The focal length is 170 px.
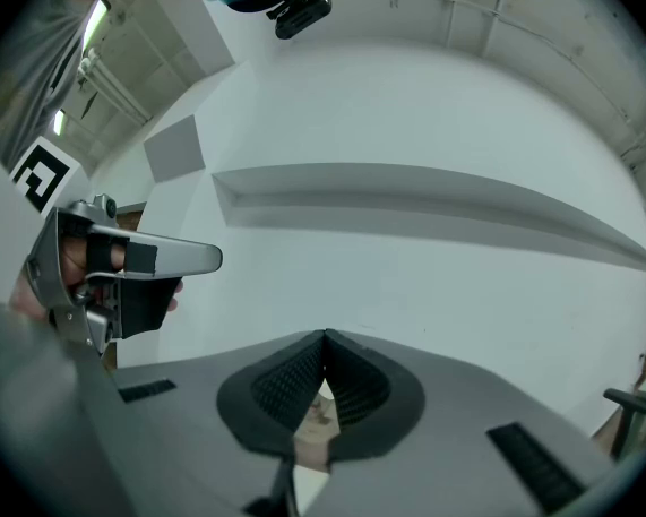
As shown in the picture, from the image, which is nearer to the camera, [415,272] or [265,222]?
[415,272]

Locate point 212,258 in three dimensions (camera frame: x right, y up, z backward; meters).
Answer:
(-0.095, -0.001, -0.132)

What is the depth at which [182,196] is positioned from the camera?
19.28 inches

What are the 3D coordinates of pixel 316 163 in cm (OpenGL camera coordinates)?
(-2.0, 26.9, -44.3)

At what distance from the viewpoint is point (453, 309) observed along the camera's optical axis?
43.4 centimetres

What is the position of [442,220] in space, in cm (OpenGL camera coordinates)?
(40.4, 12.6, -49.7)

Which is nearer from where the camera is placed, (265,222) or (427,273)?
(427,273)

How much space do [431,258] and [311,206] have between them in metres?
0.437

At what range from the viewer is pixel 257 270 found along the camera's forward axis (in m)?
0.572

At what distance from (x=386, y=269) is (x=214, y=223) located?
24.92 inches

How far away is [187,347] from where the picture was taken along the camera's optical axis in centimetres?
47.5

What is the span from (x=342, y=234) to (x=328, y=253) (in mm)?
77

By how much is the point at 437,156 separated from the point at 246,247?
0.691 meters

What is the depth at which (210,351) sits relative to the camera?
1.757 ft

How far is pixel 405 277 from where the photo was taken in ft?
1.585

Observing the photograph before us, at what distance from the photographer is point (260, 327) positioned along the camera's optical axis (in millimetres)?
525

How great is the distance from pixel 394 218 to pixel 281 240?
0.390m

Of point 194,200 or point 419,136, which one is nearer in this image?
point 419,136

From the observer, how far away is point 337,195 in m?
0.581

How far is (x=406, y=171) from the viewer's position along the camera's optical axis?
41.6cm

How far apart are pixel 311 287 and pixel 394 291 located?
0.250 metres
